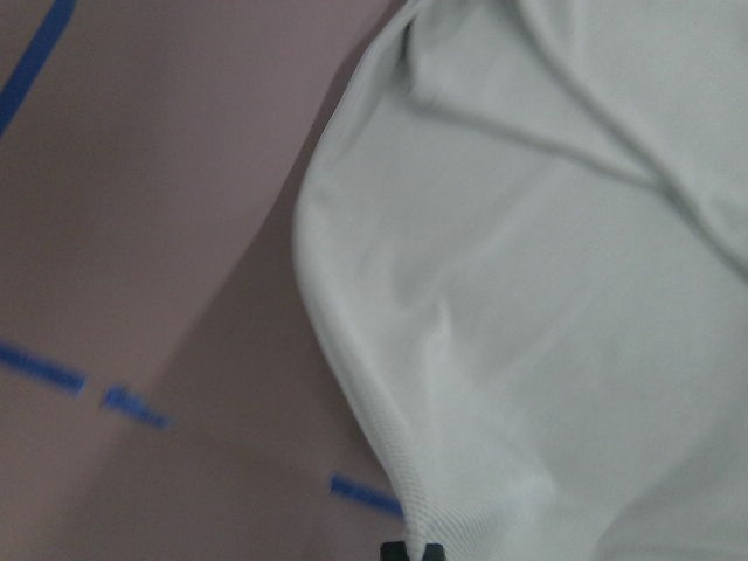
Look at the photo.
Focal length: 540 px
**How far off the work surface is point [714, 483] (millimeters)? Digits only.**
17

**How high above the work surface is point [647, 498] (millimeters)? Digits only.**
15

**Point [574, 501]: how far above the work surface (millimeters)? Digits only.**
20

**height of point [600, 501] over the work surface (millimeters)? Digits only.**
17

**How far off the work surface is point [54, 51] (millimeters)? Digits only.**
0

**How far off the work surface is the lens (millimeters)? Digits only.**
293

